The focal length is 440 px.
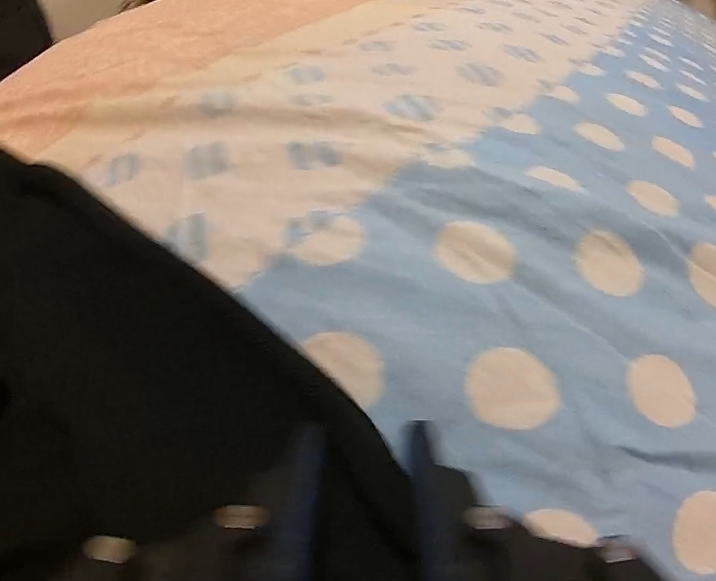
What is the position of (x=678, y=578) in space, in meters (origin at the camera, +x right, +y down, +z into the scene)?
(0.108, 0.093, 0.090)

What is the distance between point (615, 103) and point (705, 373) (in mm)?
224

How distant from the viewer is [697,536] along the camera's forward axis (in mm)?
98

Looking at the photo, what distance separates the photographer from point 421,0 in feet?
1.358

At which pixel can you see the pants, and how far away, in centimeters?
(71,330), 15.1 centimeters

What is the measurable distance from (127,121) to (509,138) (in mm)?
258

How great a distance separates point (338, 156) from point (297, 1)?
1.112 feet

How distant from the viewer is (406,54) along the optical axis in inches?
11.90

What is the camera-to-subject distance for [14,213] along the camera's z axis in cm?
20.2

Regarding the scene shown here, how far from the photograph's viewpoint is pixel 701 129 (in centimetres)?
25.3

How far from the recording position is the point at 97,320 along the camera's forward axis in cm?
15.4

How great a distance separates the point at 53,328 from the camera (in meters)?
0.151

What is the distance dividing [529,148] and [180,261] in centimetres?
19.0

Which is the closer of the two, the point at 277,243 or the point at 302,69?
the point at 277,243

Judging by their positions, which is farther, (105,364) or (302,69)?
(302,69)

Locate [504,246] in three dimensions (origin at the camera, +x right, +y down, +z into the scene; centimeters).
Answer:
(6.2, -1.9, 17.8)

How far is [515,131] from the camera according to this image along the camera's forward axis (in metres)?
0.233

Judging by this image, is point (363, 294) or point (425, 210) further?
point (425, 210)
